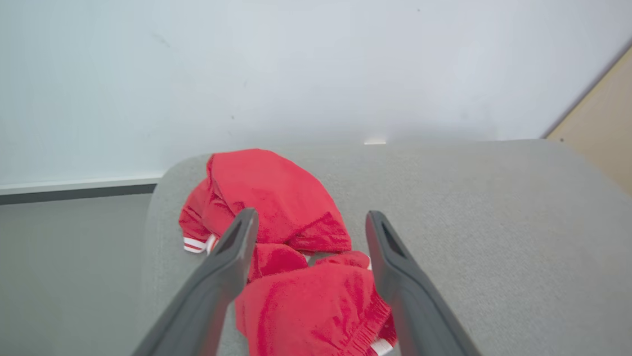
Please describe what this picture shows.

Two dark gripper fingers extend over crumpled red fabric with white trim, which lies on a grey surface in front of a pale wall.

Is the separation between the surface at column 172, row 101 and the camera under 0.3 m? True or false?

False.

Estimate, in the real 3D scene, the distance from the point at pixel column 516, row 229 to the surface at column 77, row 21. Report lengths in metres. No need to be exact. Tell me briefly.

0.82 m or so.

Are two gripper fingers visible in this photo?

Yes, two gripper fingers are visible at the lower part of the photo.

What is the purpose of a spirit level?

A spirit level is used to check whether a surface is horizontal or vertical.

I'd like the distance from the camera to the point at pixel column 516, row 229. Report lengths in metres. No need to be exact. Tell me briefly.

Around 0.44 m.

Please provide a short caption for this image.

Gripper above crumpled red fabric

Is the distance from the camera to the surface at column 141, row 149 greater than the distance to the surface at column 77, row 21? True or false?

True.

